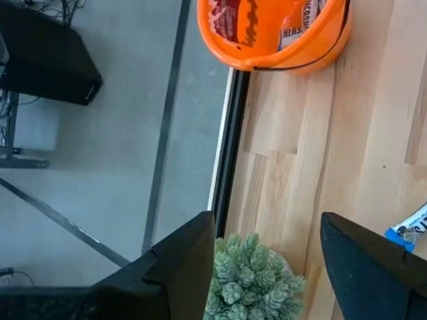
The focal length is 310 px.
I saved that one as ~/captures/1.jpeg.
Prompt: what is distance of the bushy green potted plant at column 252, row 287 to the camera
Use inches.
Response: 13.1

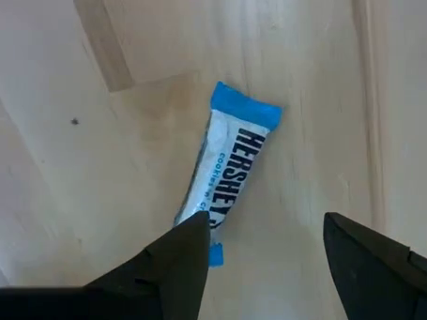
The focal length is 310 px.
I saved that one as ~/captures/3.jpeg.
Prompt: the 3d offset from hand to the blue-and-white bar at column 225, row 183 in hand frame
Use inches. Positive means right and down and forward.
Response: -0.7, -0.1, +1.4

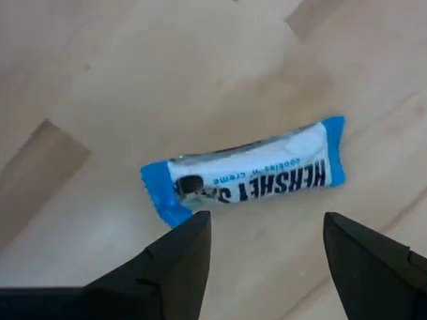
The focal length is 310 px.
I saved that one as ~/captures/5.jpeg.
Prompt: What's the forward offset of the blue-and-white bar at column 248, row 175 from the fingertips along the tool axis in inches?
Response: 0.8

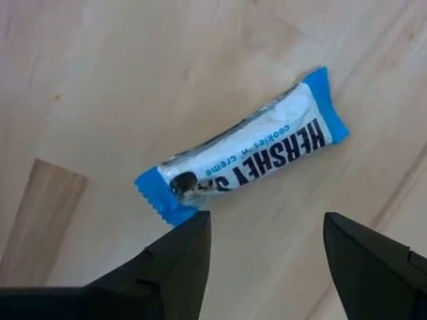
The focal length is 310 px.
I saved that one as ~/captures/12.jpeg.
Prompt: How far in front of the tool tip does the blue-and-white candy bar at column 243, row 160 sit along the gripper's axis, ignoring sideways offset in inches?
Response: 0.7

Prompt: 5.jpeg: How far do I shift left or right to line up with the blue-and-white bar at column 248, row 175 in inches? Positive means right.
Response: -0.3

